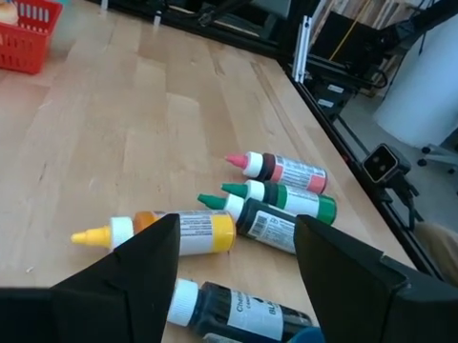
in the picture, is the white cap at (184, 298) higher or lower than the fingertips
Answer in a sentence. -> In the picture, the white cap at (184, 298) appears lower than the fingertips.
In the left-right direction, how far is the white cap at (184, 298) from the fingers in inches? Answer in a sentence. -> My estimate is 1.0 inches to the left.
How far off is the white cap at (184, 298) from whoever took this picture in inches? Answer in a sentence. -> It's about 7.9 inches away.
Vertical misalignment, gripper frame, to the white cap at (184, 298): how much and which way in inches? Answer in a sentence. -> Move 3.5 inches down.
